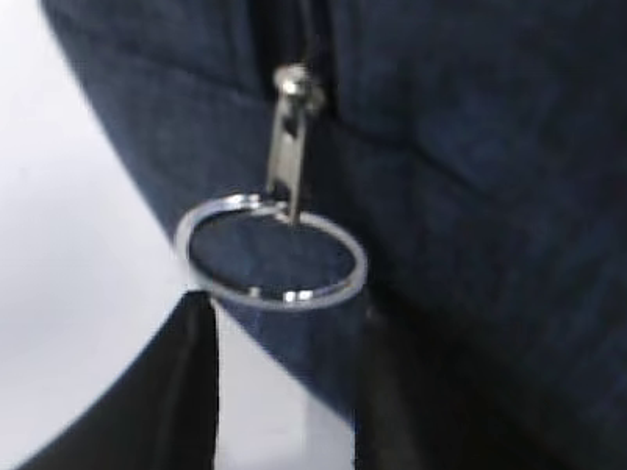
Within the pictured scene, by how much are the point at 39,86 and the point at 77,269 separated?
0.07m

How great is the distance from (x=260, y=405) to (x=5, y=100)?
0.13 m

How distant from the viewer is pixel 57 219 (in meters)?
0.20

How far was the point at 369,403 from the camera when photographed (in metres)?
0.11

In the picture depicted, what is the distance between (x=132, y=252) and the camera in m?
0.19

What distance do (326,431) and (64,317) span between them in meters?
0.07

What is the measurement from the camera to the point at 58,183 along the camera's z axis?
20.8 centimetres

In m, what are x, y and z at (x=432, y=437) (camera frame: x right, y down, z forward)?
(0.012, 0.021, 0.081)

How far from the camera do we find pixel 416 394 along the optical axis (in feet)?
0.29

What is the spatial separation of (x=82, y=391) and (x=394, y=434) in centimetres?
10.0

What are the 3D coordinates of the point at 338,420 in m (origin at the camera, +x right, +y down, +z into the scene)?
(0.005, 0.037, 0.158)

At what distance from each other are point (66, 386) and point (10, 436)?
0.01 meters

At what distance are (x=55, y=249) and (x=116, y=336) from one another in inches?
1.31

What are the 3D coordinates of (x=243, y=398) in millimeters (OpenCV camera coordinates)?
(-15, 34, 164)

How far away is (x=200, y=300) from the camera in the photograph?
0.383 feet

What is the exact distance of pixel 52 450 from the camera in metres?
0.08

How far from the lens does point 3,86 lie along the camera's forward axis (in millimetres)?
233

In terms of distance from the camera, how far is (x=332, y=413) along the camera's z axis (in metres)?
0.16
